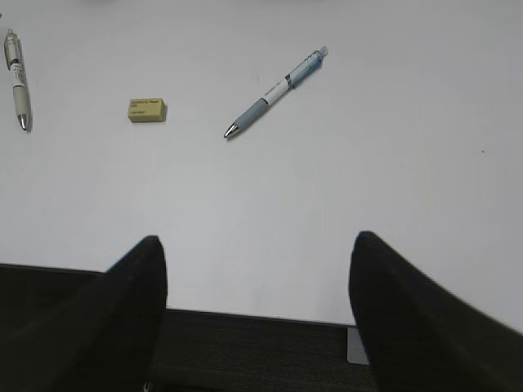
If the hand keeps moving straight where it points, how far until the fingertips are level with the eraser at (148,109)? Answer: roughly 283mm
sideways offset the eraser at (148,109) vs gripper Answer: 101mm left
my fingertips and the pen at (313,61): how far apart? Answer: roughly 323mm
